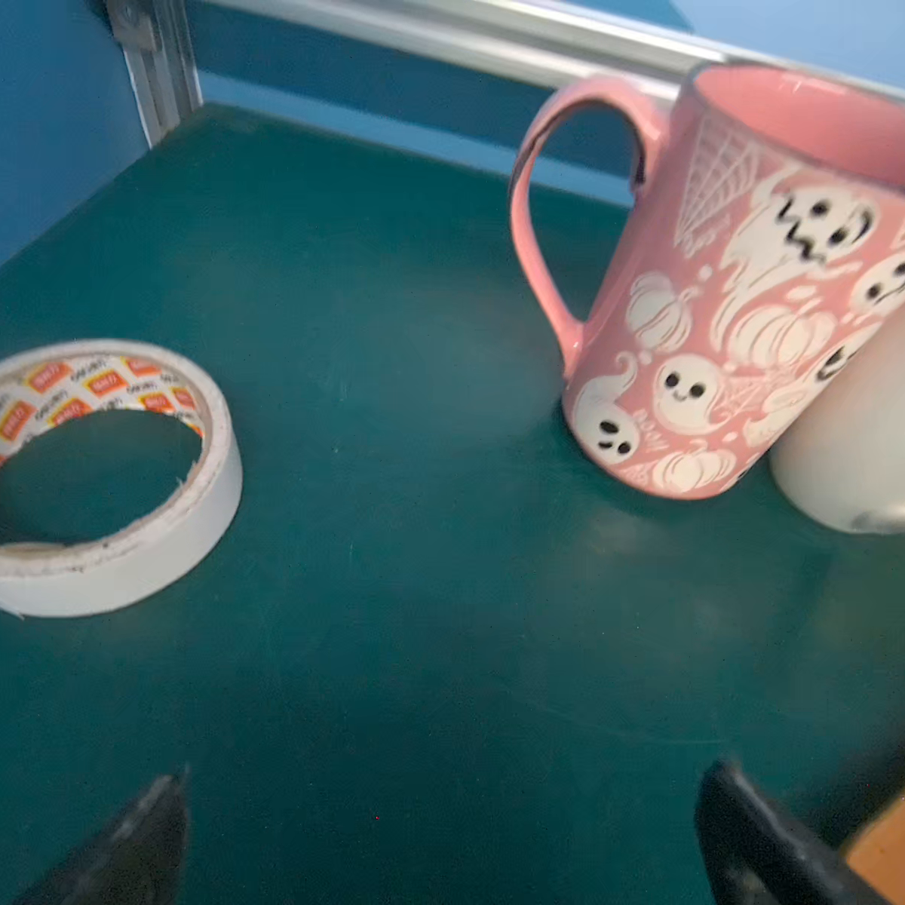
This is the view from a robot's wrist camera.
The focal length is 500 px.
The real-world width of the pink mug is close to 114 mm.
